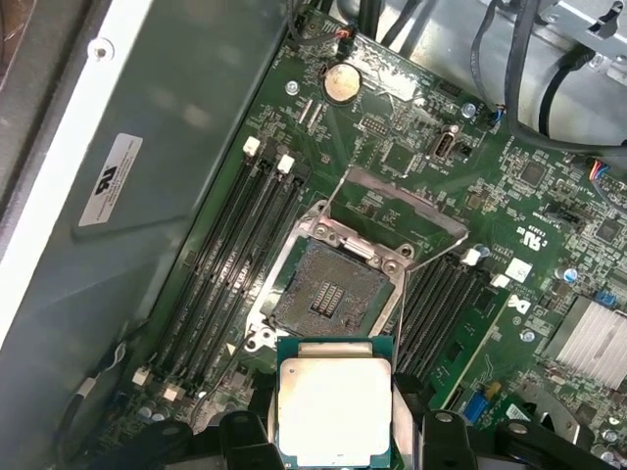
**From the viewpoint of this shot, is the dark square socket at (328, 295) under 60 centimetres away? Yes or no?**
yes

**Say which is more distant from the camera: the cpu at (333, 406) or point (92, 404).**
point (92, 404)

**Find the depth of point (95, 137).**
about 7.9 centimetres

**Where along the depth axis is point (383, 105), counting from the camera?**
about 22.3 centimetres

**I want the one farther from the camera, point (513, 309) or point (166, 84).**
point (513, 309)

